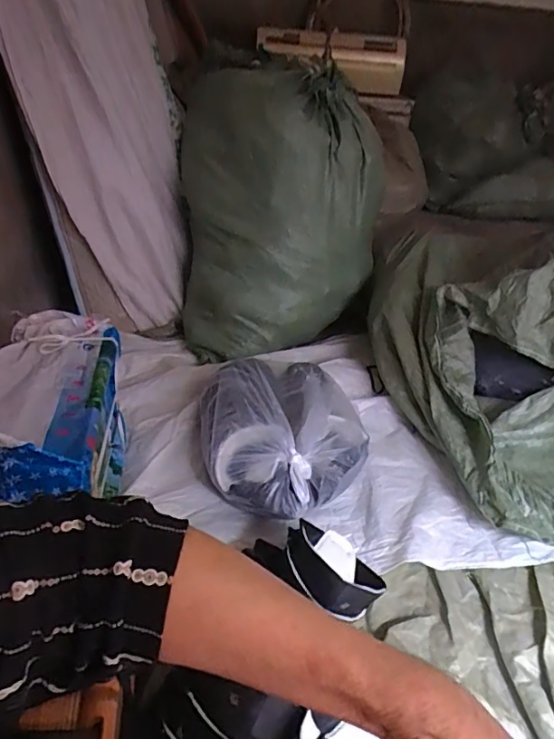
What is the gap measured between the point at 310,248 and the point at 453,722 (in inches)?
53.13

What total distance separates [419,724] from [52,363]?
853 mm

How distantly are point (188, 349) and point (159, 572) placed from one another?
50.99 inches

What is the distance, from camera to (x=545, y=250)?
1321 mm

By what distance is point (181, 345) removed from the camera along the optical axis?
1529 mm

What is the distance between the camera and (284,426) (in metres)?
1.061

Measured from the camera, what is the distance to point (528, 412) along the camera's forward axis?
126.4 centimetres

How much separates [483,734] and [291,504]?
0.741 meters

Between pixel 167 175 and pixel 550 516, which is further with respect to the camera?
pixel 167 175

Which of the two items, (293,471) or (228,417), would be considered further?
(228,417)

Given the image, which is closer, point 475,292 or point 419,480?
point 419,480

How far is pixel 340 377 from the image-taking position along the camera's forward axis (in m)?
1.453

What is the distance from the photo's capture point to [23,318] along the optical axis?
101.0cm

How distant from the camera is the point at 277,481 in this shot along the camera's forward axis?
966 millimetres

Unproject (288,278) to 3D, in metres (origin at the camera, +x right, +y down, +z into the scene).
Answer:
(0.032, -0.255, 1.419)

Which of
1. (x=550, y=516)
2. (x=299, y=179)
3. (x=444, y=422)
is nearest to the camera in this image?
(x=550, y=516)

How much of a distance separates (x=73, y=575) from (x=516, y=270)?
1333 mm

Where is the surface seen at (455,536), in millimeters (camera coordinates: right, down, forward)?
(366, 342, 1035)

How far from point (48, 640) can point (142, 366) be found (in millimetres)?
1242

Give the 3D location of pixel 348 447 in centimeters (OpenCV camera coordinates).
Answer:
(14.8, 16.1, 104.2)

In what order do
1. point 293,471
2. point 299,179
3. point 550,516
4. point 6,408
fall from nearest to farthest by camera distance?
point 6,408
point 293,471
point 550,516
point 299,179

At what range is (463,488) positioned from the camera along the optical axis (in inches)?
45.53

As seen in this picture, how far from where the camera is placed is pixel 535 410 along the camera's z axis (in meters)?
1.263
